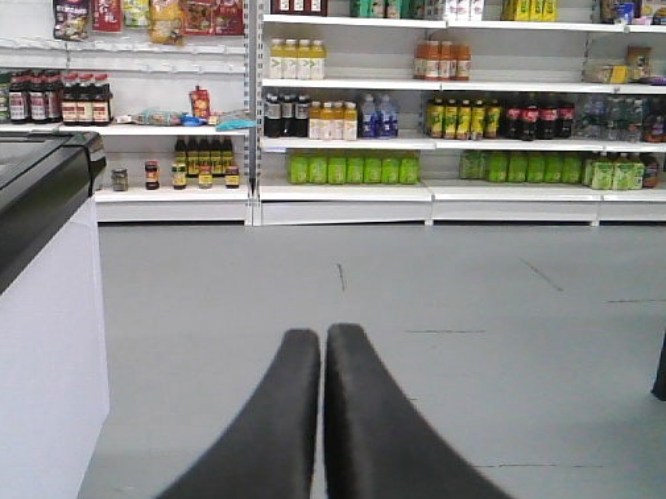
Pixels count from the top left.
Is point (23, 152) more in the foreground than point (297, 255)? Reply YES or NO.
YES.
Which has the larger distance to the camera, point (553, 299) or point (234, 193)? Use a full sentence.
From the camera's viewpoint, the farther of point (553, 299) and point (234, 193) is point (234, 193).
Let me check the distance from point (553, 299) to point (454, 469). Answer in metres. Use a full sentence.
The distance of point (553, 299) from point (454, 469) is about 2.57 metres.
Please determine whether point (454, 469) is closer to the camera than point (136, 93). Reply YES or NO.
YES.
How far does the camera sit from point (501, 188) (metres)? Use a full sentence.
From where the picture was taken, point (501, 188) is about 3.45 metres away.
